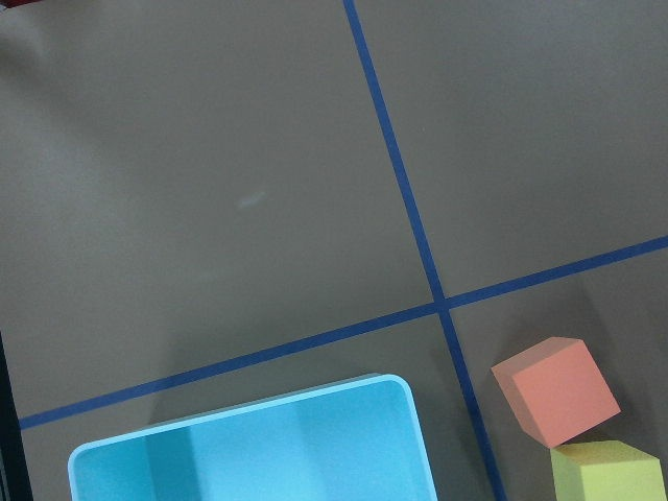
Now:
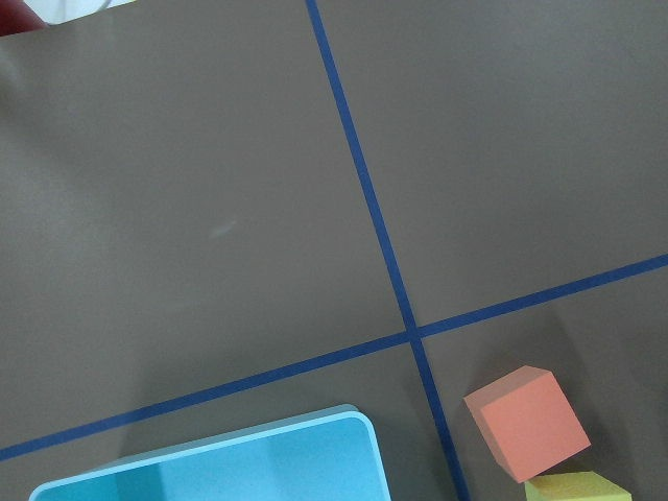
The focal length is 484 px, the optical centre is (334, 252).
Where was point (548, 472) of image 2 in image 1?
[576, 439]
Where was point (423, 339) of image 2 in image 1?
[451, 310]
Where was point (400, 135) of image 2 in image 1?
[429, 106]
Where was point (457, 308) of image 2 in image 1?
[485, 279]
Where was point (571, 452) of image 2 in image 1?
[601, 418]
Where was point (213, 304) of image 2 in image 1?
[242, 273]
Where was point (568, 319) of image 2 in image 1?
[595, 292]
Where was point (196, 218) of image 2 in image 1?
[225, 188]
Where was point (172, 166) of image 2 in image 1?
[200, 136]
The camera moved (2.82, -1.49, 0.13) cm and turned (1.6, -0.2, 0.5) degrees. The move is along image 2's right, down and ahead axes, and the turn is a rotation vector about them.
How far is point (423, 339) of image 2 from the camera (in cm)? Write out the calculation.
In image 1: (451, 310)
Lens distortion: small
With the camera's turn undone = (451, 310) rotated by (-1.6, 0.2, -0.5) degrees = (454, 323)
Shift in x = 454 - 423 = 31 px
Pixels from centre = 454 - 334 = 120 px
Depth = (focal length · move right - pixels from centre · move ahead) / shift = (484 · 2.82 - 120 · 0.13) / 31 = (1364.88 - 15.6) / 31 = 1349.28 / 31 = 43.5 cm
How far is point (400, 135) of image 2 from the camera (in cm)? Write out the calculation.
In image 1: (429, 106)
Lens distortion: small
With the camera's turn undone = (429, 106) rotated by (-1.6, 0.2, -0.5) degrees = (429, 120)
Shift in x = 429 - 400 = 29 px
Pixels from centre = 429 - 334 = 95 px
Depth = (focal length · move right - pixels from centre · move ahead) / shift = (484 · 2.82 - 95 · 0.13) / 29 = (1364.88 - 12.35) / 29 = 1352.53 / 29 = 46.6 cm
